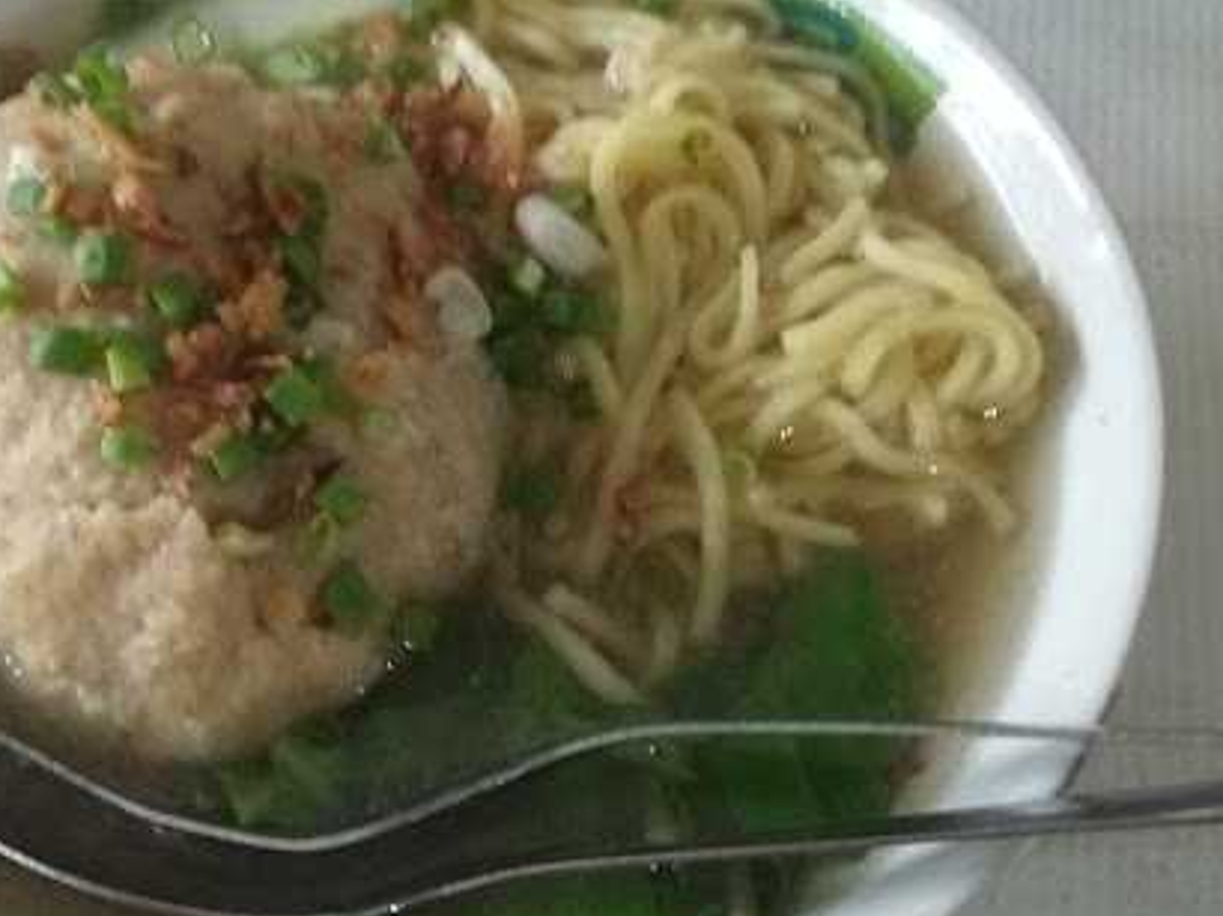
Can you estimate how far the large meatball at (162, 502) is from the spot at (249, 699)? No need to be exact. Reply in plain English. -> The large meatball at (162, 502) lies at a distance from the spot at (249, 699) of about 1 inch.
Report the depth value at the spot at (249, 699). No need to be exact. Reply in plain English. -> The spot at (249, 699) has a depth from the camera of 15 inches.
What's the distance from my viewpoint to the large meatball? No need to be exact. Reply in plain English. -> Looking through the camera, the large meatball is about 14 inches away.
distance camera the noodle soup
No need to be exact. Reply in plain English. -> The image puts the noodle soup at a depth of 15 inches.
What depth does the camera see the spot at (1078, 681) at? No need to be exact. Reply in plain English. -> The camera's distance to the spot at (1078, 681) comes out to 14 inches.
